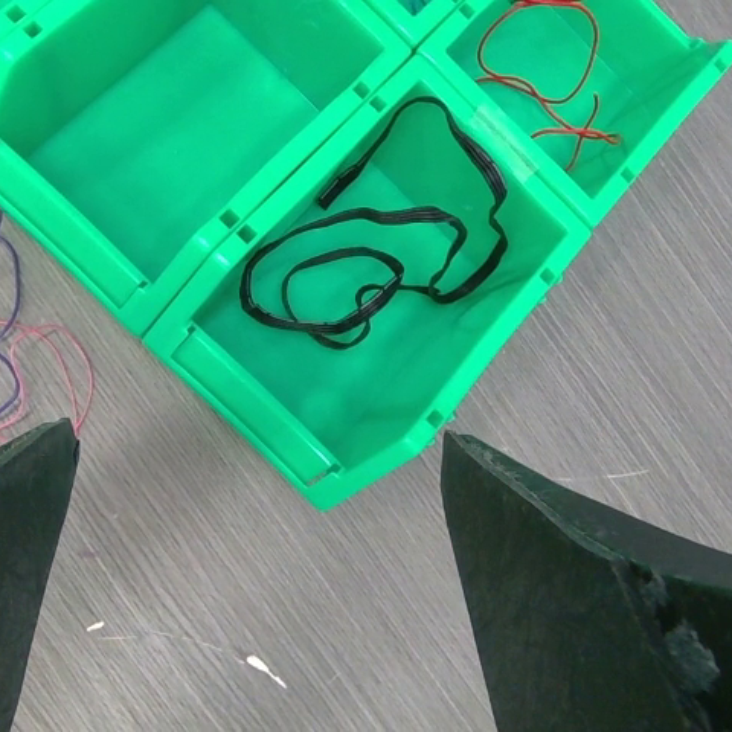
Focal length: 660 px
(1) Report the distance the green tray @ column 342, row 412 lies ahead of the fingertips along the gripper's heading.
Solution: Around 12.6 cm to go.
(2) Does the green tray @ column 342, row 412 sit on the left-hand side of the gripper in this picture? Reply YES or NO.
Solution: NO
